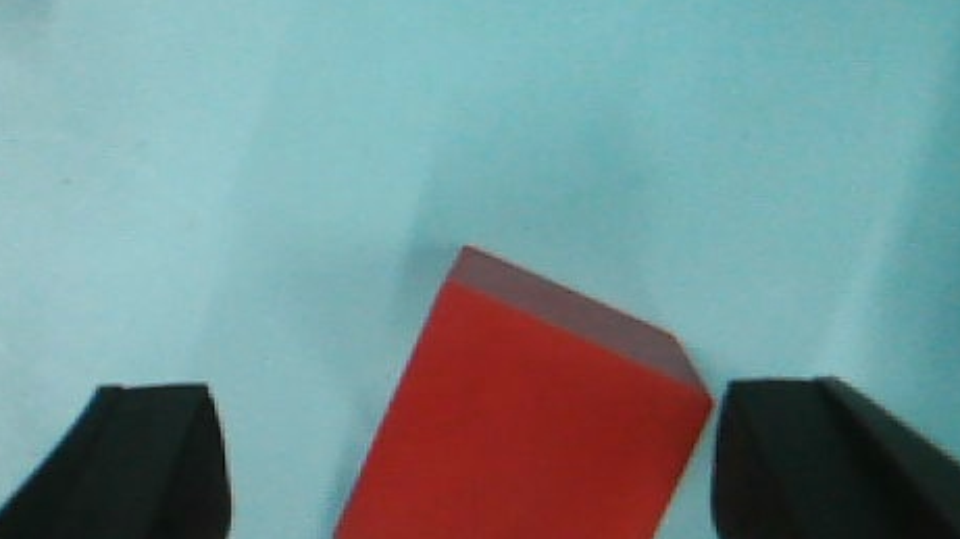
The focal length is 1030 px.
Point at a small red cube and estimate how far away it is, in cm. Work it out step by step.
Location: (542, 427)
Edge pixels: (396, 391), (662, 512)
Apparent size = sqrt((662 - 396)^2 + (512 - 391)^2) = 292 px
Physical size ≈ 3.7 cm
Distance = focal length * physical size / apparent size = 1030 * 3.7 / 292 = 13.1 cm
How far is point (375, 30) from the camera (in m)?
0.166
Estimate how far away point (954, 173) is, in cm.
16.0
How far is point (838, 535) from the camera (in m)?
0.090
